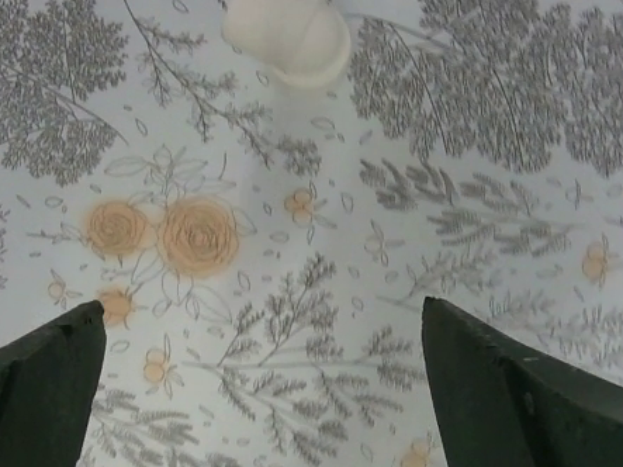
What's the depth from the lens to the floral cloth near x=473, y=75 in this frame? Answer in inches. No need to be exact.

The camera is separated from the floral cloth near x=473, y=75 by 10 inches.

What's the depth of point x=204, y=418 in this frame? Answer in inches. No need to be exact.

The camera is separated from point x=204, y=418 by 11 inches.

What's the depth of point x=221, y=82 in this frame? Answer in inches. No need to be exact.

The camera is separated from point x=221, y=82 by 10 inches.

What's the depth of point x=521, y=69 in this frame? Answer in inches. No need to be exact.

The camera is separated from point x=521, y=69 by 10 inches.

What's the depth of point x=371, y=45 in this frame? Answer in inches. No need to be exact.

The camera is separated from point x=371, y=45 by 10 inches.

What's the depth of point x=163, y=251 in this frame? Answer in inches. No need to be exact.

The camera is separated from point x=163, y=251 by 10 inches.

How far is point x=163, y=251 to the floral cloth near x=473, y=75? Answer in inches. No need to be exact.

The distance from point x=163, y=251 to the floral cloth near x=473, y=75 is 7 inches.

